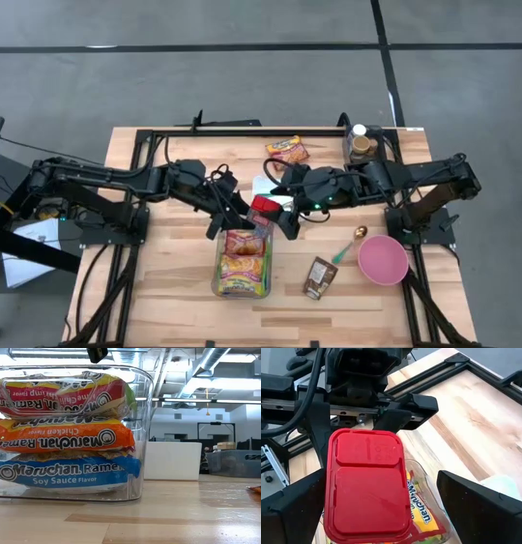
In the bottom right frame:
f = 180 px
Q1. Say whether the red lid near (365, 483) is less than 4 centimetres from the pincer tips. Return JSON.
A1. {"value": true}

